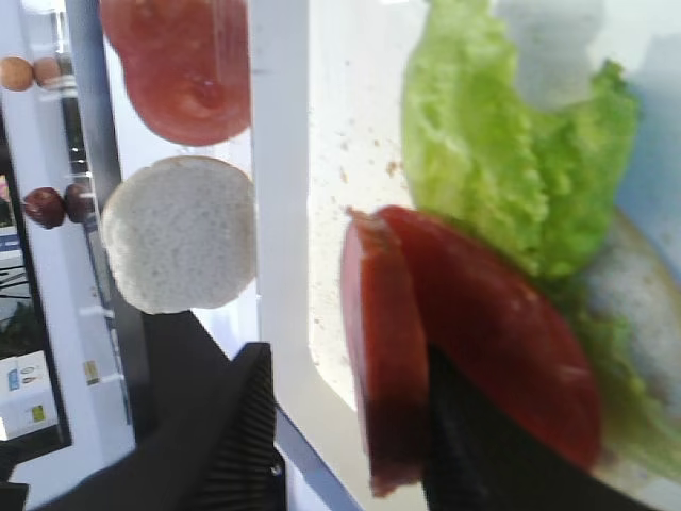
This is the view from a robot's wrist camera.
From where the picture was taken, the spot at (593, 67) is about 12 cm away.
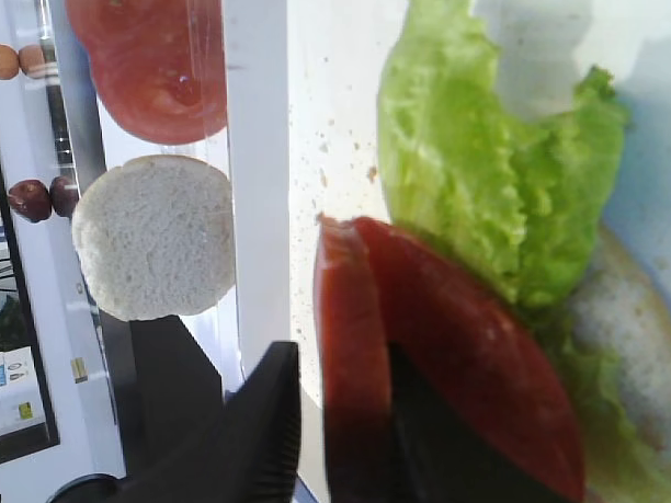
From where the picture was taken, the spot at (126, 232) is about 25 cm away.
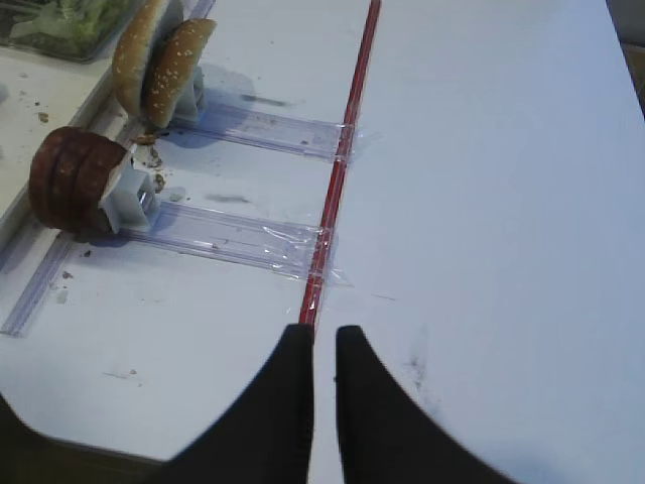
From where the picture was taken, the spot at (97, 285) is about 31 cm away.
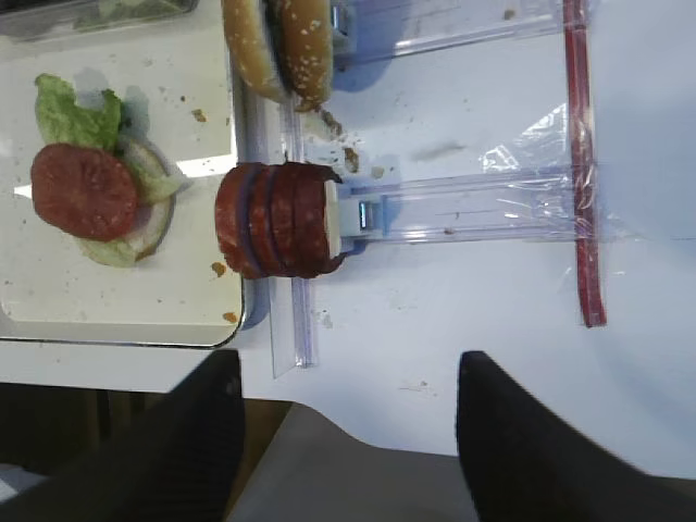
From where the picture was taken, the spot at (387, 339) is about 32 cm away.
